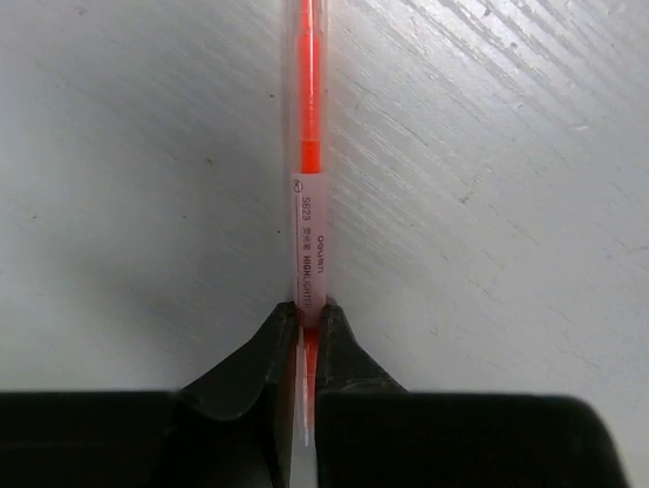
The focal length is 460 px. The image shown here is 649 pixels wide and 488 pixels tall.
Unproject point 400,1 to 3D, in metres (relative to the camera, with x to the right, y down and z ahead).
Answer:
(0.018, -0.059, 0.113)

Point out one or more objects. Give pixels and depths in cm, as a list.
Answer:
- thin red-orange highlighter [308, 154]: 12.6 cm

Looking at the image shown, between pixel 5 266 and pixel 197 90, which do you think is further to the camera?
pixel 5 266

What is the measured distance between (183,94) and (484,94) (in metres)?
0.079

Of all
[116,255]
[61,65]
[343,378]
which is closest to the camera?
[343,378]

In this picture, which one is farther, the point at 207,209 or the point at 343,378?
the point at 207,209

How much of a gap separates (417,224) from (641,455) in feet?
0.444

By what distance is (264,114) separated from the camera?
0.124 metres

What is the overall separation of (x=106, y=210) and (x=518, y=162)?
119mm

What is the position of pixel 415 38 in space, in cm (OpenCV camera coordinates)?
(2.3, -5.1, 11.6)

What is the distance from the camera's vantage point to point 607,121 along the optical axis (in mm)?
124

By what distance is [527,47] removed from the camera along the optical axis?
11.7cm

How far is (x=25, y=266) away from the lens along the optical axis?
14.3 cm

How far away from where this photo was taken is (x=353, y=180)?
5.14 inches

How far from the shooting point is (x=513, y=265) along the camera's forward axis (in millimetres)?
141

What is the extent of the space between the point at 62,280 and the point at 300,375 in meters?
0.083

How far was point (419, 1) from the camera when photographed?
113 mm

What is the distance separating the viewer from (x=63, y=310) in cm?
14.9
